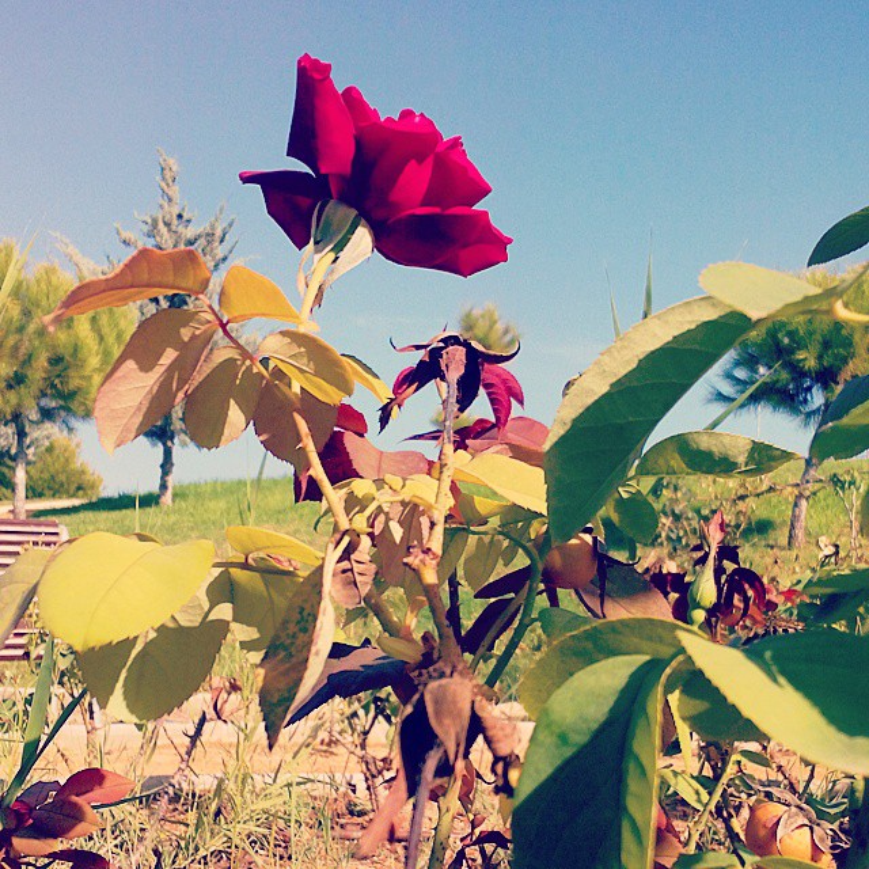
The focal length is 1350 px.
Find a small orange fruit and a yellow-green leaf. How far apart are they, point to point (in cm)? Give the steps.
Small orange fruit: pixel (570, 564), depth ≈ 49.0 cm
Yellow-green leaf: pixel (296, 651), depth ≈ 40.6 cm
Offset across the image ≈ 9.3 cm
Depth offset = 49.0 - 40.6 = 8.4 cm
Straight-line distance = sqrt(offset across the image^2 + depth offset^2) = sqrt(9.3^2 + 8.4^2) = 12.5 cm
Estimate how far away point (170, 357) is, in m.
0.45
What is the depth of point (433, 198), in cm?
49.7
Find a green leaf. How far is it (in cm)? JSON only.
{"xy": [627, 403], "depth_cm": 38.8}
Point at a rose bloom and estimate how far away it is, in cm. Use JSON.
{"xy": [380, 179], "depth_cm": 48.8}
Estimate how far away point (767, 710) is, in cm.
34.4
